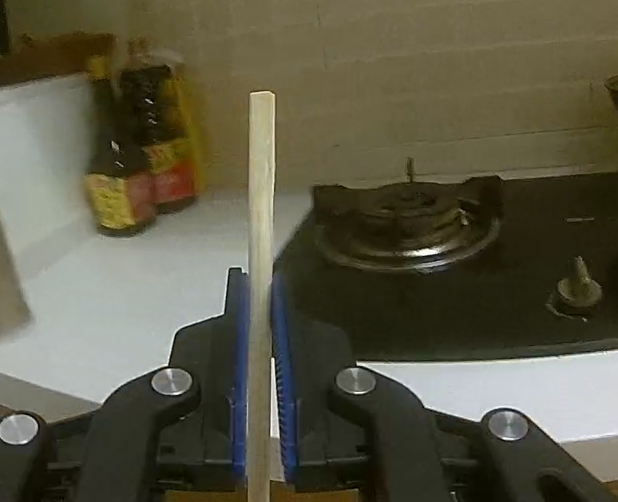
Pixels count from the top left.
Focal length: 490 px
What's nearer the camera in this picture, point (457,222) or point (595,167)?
point (457,222)
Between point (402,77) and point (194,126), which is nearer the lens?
point (402,77)
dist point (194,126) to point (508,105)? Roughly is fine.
562mm
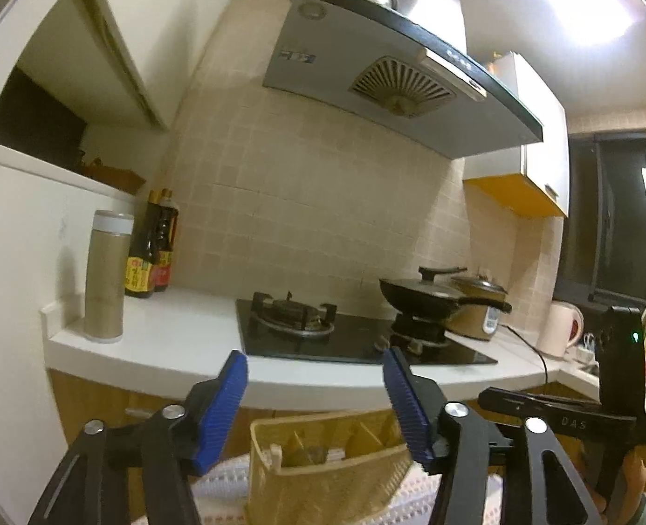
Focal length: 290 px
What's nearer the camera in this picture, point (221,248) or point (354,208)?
point (221,248)
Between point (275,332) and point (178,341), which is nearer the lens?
point (178,341)
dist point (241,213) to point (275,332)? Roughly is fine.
469mm
